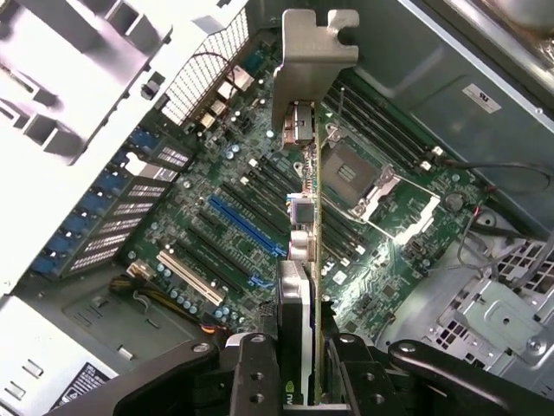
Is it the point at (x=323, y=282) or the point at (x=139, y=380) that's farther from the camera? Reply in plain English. Of the point at (x=323, y=282) and the point at (x=139, y=380), the one sitting further away is the point at (x=323, y=282).
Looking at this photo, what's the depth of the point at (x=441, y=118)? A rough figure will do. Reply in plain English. Along the camera's viewing axis, the point at (x=441, y=118) is 0.34 m out.
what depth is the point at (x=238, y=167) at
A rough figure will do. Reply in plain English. The z-distance from the camera to the point at (x=238, y=167) is 0.38 m.
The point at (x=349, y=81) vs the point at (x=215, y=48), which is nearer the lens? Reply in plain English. In the depth comparison of the point at (x=349, y=81) and the point at (x=215, y=48), the closer one is the point at (x=215, y=48).
